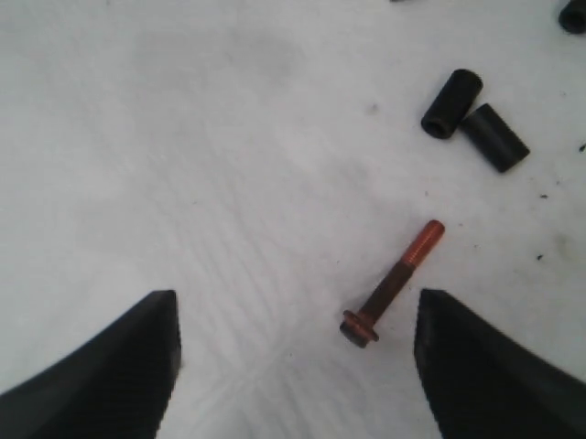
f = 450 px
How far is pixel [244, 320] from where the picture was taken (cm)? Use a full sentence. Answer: Measured from the camera, pixel [244, 320] is 22.8 centimetres away.
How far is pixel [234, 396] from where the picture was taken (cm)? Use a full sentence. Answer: Measured from the camera, pixel [234, 396] is 22.1 centimetres away.
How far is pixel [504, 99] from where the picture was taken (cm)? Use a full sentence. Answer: Measured from the camera, pixel [504, 99] is 25.2 centimetres away.
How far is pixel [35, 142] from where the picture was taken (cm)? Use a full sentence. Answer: Measured from the camera, pixel [35, 142] is 24.6 centimetres away.
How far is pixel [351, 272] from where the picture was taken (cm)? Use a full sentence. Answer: Measured from the camera, pixel [351, 272] is 23.3 centimetres away.
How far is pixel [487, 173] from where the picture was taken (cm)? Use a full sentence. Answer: Measured from the camera, pixel [487, 173] is 24.4 centimetres away.
